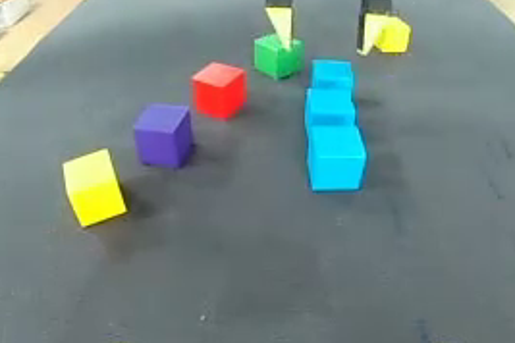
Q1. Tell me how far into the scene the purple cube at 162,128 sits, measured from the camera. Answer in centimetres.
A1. It's about 24.4 centimetres away.

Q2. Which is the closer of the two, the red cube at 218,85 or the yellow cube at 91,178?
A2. Pretty sure it's the yellow cube.

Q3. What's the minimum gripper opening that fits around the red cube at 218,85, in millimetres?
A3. Something like 40 millimetres.

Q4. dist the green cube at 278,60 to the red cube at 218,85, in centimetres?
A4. About 7.7 centimetres, straight-line.

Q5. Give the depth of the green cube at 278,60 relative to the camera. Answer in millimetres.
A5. 335 millimetres or so.

